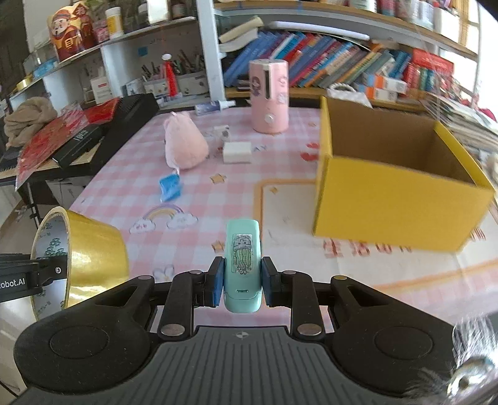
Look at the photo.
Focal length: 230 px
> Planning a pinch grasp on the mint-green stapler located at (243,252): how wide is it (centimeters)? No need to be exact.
Looks like 2 centimeters.
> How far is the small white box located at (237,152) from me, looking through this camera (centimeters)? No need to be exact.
The depth is 41 centimeters.
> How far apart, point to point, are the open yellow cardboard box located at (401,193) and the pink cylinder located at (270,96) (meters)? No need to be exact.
Roughly 0.34 meters in a straight line.
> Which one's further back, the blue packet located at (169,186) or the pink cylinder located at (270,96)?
Probably the pink cylinder.
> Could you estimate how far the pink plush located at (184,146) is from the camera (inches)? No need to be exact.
Approximately 15 inches.
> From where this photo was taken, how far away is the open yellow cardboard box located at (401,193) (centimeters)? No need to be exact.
It's roughly 20 centimeters from the lens.
